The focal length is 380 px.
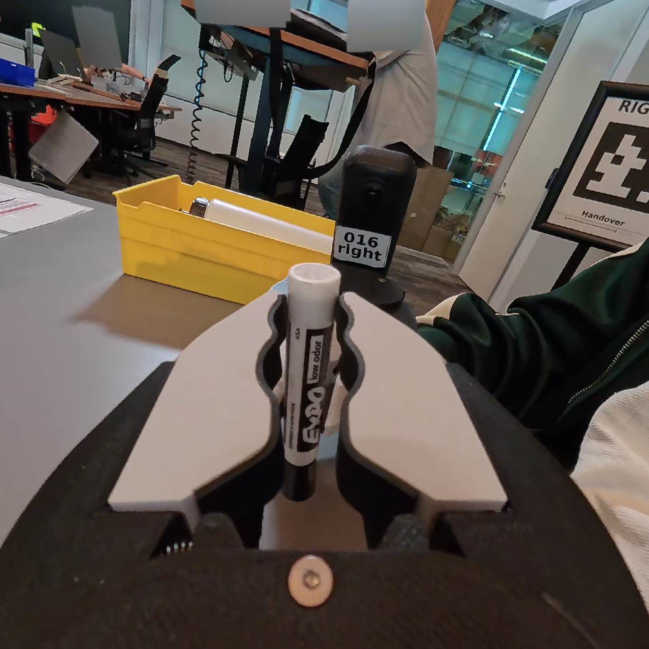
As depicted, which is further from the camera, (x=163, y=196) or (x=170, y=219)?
(x=163, y=196)

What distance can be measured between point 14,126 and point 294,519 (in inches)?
140.37

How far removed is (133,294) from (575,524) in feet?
1.552

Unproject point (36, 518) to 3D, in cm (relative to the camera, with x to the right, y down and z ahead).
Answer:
(-4.7, 3.2, 6.0)

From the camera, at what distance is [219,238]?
446 millimetres

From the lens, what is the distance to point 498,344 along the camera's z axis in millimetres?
393

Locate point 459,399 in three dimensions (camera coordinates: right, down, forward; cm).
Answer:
(3.0, 1.7, 8.4)

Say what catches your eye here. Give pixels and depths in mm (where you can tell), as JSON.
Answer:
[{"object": "white tube", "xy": [257, 224]}, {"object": "black-and-white dry-erase marker", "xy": [308, 386], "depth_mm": 147}, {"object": "stand", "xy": [625, 168], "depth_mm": 797}, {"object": "yellow bin", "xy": [208, 255], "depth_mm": 460}]

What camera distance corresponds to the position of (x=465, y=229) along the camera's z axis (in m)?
4.490

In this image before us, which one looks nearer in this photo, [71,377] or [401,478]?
[401,478]

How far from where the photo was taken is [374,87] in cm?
163.8

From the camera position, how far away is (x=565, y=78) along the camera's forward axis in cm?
316.8

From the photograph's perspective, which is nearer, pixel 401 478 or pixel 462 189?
pixel 401 478

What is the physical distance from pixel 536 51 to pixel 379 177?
18.691 ft

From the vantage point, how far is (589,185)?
0.835 metres

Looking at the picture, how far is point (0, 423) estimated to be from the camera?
0.812 feet

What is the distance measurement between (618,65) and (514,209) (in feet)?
3.780

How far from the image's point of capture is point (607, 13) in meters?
2.873
